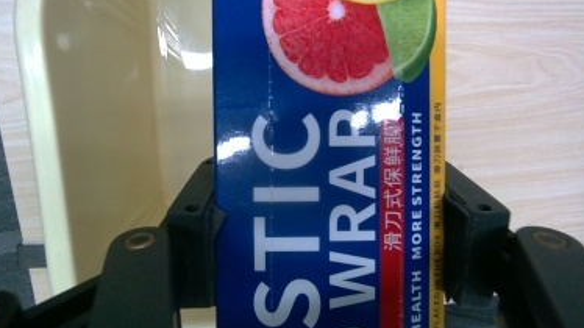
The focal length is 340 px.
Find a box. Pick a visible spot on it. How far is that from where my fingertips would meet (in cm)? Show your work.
Where the fingertips would meet: pixel (316, 178), depth ~ 11.4 cm
Box: pixel (324, 203), depth ~ 7.8 cm
Ahead = object depth - fingertip depth = 7.8 - 11.4 = -3.6 cm
Right of the fingertips ~ -0.1 cm
Down from the fingertips ~ 0.4 cm
Distance = sqrt(ahead**2 + right**2 + down**2) = sqrt((-3.6)**2 + (-0.1)**2 + 0.4**2) = 3.6 cm
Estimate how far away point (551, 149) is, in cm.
35.8
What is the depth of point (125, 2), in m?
0.222
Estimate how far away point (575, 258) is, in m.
0.062
